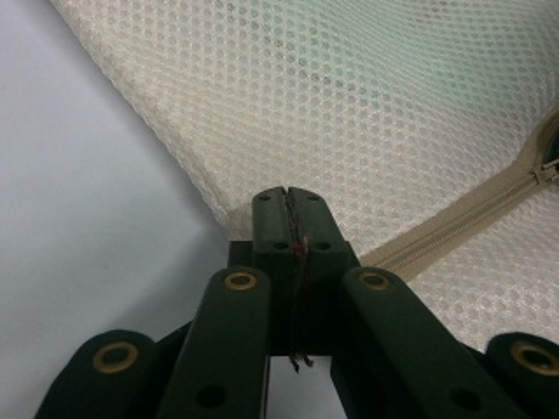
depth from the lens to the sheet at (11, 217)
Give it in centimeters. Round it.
Around 10 cm.
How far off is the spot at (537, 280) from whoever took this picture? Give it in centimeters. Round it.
Around 12 cm.
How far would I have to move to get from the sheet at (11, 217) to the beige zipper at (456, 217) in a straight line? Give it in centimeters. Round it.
Around 14 cm.
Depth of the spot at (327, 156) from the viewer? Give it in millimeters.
Around 130 mm.
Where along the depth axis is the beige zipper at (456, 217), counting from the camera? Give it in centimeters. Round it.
Around 12 cm.
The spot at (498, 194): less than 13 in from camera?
Yes.
